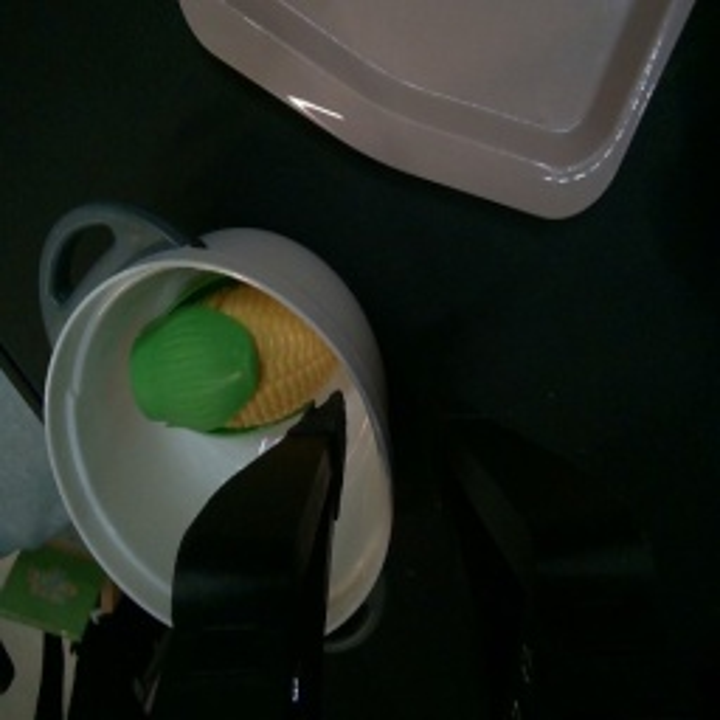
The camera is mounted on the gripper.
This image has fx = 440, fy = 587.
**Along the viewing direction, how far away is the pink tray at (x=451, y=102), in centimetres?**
11.2 centimetres

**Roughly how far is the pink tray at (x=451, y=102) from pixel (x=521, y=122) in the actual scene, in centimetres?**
1.8 centimetres

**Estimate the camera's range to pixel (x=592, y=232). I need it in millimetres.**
122 millimetres

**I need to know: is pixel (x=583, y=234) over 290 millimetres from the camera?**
no

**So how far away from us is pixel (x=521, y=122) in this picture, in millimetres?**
111 millimetres

